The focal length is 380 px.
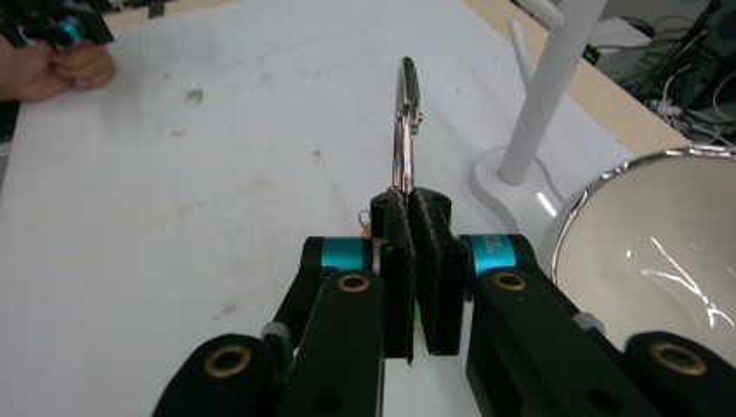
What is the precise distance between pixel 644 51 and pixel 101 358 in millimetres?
1641

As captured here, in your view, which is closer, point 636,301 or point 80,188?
point 636,301

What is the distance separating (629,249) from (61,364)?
1.132 ft

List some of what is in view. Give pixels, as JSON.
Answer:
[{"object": "big metal ring", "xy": [405, 131]}]

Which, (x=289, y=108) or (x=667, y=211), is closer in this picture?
(x=667, y=211)

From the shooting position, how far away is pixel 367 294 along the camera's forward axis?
66 mm

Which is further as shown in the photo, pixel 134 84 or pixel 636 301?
pixel 134 84

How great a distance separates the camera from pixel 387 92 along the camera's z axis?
369 mm

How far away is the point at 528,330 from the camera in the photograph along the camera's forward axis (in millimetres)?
56

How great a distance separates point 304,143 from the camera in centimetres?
33.2

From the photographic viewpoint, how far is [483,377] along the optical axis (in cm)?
7.1

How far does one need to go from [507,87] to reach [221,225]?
0.945 feet

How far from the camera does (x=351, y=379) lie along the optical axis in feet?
0.159

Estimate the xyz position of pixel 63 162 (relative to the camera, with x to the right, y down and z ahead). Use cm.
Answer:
(-26.8, -4.0, 33.0)

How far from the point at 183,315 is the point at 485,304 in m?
0.234

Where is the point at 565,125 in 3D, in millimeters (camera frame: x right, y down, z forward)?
(173, -72, 329)

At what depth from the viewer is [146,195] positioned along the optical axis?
0.305 metres

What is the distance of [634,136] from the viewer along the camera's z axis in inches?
12.82
